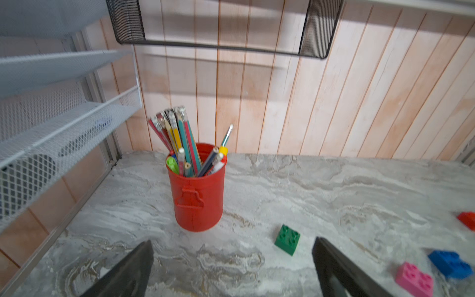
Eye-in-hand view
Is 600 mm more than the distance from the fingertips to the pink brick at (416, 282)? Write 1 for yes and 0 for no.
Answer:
1
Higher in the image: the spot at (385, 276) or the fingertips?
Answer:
the fingertips
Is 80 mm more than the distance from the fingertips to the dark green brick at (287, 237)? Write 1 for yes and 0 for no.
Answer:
0
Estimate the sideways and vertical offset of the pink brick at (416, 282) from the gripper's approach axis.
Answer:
right: 258 mm; down: 170 mm
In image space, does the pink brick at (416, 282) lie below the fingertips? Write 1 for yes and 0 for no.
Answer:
1
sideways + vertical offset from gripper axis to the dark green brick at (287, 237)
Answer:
right: 88 mm; down: 150 mm
